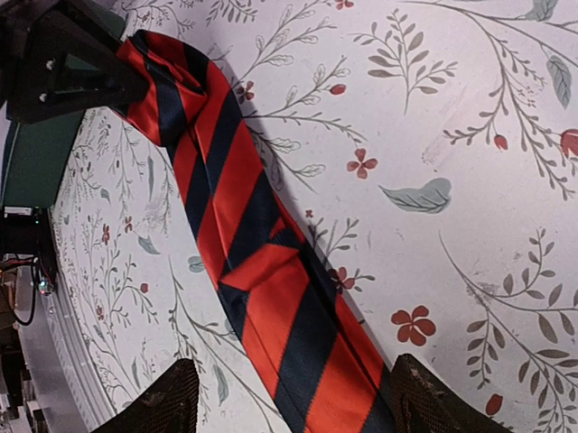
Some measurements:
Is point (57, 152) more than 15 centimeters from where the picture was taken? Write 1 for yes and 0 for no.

1

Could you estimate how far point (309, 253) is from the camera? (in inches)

5.1 inches

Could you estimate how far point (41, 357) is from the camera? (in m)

0.404 meters

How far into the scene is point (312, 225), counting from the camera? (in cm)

13.4 centimeters

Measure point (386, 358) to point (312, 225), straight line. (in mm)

64 millimeters

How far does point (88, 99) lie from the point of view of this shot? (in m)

0.149 meters

